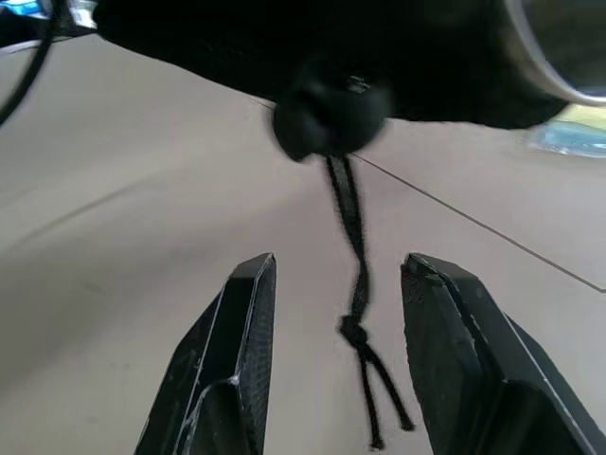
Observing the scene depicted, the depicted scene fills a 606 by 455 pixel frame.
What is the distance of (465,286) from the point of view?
7.2 centimetres

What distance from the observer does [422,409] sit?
7.9 cm

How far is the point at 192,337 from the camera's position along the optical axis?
0.219 ft

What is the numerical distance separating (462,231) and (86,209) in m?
0.224

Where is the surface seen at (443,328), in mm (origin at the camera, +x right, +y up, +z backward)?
(27, -19, -68)

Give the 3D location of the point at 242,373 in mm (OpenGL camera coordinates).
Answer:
(-9, -24, -60)

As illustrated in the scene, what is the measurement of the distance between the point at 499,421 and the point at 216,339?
0.158ft

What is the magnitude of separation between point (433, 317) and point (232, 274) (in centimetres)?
4.2

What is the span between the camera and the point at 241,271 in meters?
0.080

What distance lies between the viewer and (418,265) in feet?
0.288

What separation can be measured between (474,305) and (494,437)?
0.021 meters

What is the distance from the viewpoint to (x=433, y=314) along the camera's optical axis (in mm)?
74

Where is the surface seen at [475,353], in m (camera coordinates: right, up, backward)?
(0.030, -0.021, -0.063)

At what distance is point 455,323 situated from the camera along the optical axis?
6.7 cm

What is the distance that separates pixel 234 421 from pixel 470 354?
1.61 inches

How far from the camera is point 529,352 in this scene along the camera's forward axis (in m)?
0.061

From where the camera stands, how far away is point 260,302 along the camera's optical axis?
0.077 meters
